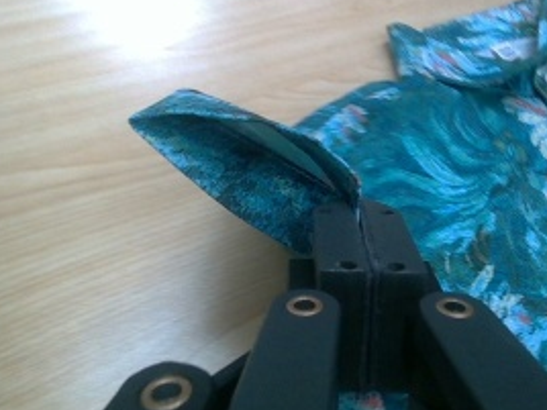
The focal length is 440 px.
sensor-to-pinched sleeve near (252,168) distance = 13 centimetres
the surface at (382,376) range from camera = 8 centimetres
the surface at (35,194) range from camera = 20 centimetres
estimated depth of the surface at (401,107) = 22 centimetres
